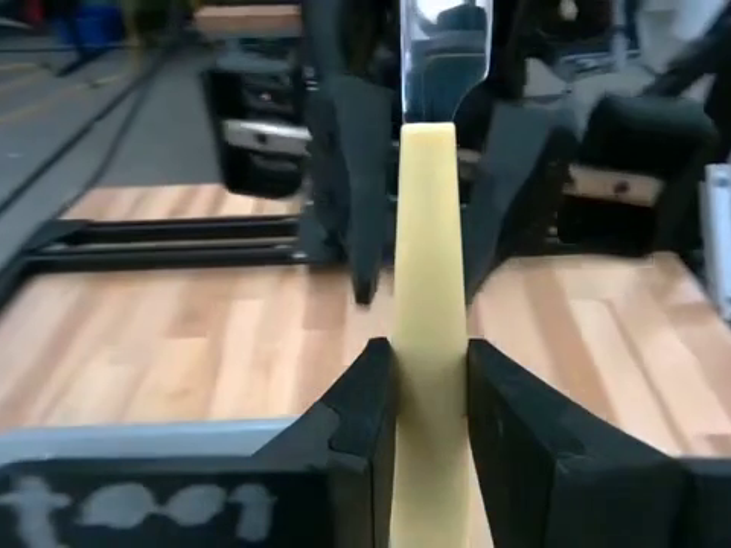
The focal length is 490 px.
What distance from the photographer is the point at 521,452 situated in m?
0.067

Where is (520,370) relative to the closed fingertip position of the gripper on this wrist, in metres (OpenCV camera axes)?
(0.012, -0.003, -0.021)

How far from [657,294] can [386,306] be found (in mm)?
259

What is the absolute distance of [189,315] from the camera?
0.479 m

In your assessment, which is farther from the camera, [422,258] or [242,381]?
[242,381]

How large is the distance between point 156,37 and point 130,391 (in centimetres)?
410.5

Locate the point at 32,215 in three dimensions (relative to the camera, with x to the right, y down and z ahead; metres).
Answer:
(-1.425, -0.251, 2.172)

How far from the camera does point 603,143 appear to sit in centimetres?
17.4

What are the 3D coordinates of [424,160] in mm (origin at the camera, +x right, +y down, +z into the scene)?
(13, -25, 109)

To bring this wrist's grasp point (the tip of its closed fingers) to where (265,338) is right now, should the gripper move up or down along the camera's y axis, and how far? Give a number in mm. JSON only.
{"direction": "down", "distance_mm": 38}

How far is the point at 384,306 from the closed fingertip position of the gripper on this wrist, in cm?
36.3

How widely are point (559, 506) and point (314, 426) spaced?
0.033 m

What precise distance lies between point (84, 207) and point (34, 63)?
4.105 metres

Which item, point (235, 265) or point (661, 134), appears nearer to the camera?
point (661, 134)

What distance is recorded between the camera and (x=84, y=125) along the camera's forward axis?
112.61 inches

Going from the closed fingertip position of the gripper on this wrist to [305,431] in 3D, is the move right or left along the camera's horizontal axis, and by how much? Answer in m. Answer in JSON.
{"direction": "left", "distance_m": 0.024}

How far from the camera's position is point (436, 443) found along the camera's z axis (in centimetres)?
10.2

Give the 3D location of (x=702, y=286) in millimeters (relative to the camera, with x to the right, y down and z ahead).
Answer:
(326, 13, 457)

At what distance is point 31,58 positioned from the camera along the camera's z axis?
12.780 feet

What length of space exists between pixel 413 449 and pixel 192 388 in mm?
346

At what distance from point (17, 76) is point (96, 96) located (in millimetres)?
864

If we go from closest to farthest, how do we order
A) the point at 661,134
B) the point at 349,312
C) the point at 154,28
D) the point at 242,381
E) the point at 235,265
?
the point at 661,134 → the point at 242,381 → the point at 349,312 → the point at 235,265 → the point at 154,28

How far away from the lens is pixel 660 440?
342 mm

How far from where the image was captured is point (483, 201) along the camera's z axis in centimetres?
12.9

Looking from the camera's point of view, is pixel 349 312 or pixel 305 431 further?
pixel 349 312

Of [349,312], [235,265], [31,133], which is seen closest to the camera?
[349,312]

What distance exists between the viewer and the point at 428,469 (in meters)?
0.102
